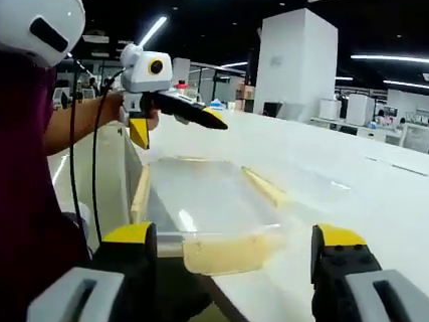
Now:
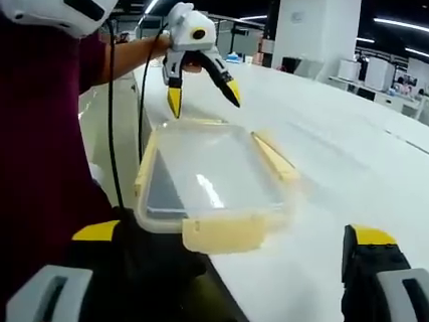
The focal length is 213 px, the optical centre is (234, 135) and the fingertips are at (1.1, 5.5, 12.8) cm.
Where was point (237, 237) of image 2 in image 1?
[238, 256]
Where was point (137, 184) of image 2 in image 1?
[133, 211]
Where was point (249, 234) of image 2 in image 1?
[250, 254]
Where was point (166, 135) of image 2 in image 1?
[158, 169]
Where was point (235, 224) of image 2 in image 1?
[235, 244]
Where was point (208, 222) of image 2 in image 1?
[208, 243]
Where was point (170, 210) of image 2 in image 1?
[169, 233]
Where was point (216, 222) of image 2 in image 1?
[216, 243]
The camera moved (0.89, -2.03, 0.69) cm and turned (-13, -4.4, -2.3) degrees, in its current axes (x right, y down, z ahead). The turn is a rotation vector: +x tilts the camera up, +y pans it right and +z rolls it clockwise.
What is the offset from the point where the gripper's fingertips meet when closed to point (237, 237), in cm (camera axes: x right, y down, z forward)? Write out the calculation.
Same point in image 1: (238, 256)
Lens distortion: too large to triangulate
Depth ~ 13.9 cm
Right of the camera ~ 0.2 cm
Down from the camera ~ 7.2 cm
Offset = (right, down, depth) - fingertips = (0.2, 7.2, 13.9) - (1.1, 5.5, 12.8) = (-0.9, 1.7, 1.1) cm
If I closed now, would that point be between the fingertips? maybe
